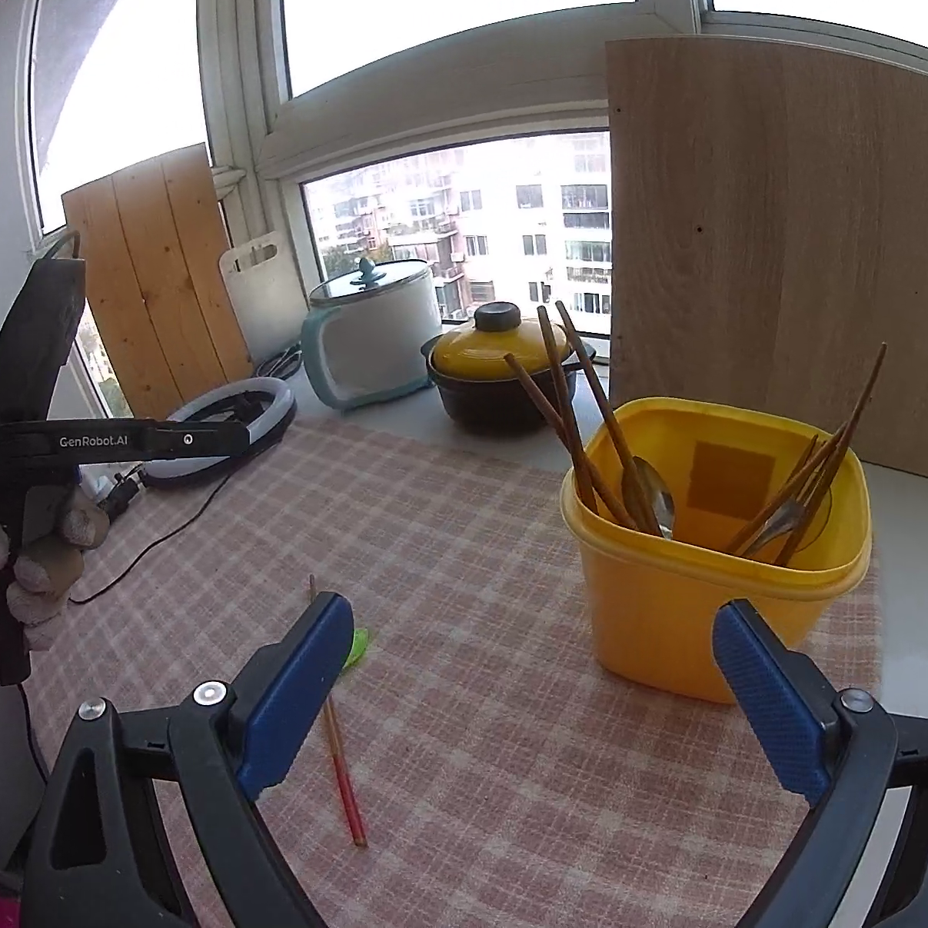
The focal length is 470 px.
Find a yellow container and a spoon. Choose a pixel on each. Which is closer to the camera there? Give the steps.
Yellow container: at (655, 593), depth ≈ 19.5 cm
Spoon: at (660, 496), depth ≈ 27.4 cm
Comparison: 19.5 < 27.4
Answer: yellow container
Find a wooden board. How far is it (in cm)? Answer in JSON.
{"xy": [809, 207], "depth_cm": 32.8}
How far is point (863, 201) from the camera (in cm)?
29.8
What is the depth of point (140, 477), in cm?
48.3
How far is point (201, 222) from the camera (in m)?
0.560
